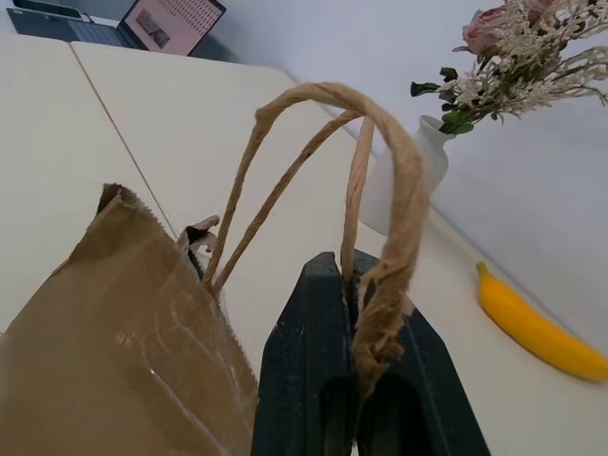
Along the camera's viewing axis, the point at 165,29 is 99.8 centimeters out.
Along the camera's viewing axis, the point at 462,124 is 39.6 centimeters out.
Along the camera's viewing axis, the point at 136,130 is 44.4 centimeters out.
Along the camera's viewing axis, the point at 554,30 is 30.3 centimeters out.
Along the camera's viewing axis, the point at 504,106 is 34.8 centimeters out.
